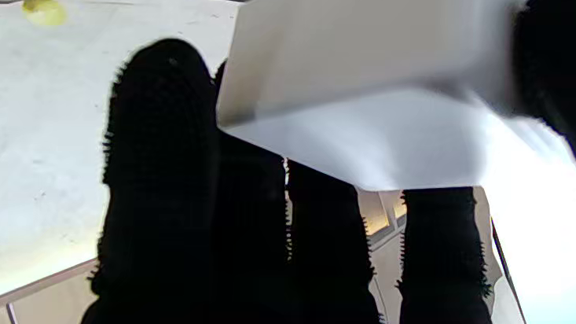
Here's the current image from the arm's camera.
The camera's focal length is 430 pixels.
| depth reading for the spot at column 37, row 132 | 45.0 centimeters. |
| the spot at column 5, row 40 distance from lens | 47.7 centimeters. |
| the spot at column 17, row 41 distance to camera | 48.4 centimeters. |
